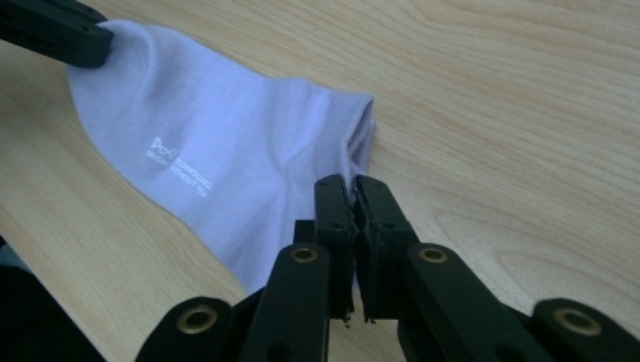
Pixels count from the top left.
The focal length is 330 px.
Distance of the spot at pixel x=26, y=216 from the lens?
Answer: 0.172 m
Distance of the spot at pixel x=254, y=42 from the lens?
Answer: 0.188 m
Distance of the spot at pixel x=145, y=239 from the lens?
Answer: 0.157 m
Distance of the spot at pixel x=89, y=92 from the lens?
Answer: 0.181 m
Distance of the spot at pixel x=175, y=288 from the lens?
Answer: 0.147 m
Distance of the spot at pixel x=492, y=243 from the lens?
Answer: 0.132 m
